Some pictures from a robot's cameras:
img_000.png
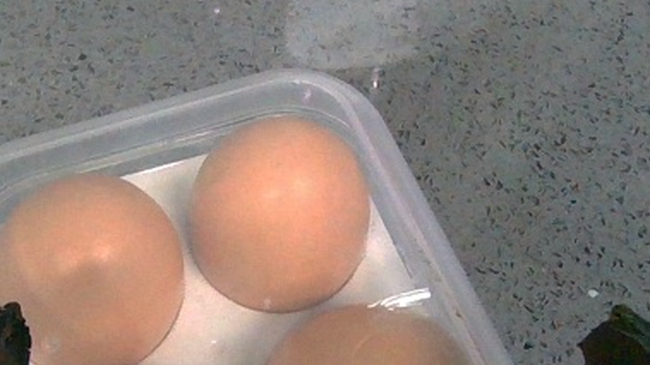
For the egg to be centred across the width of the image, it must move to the right.
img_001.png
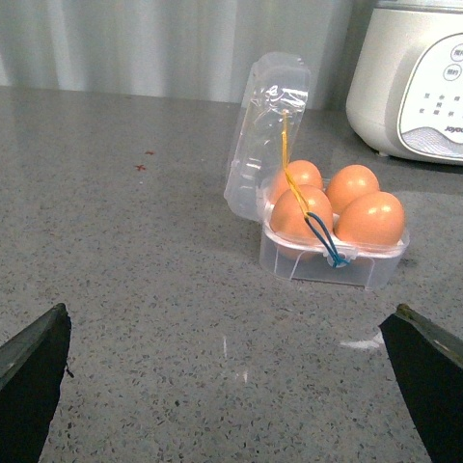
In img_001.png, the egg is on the right.
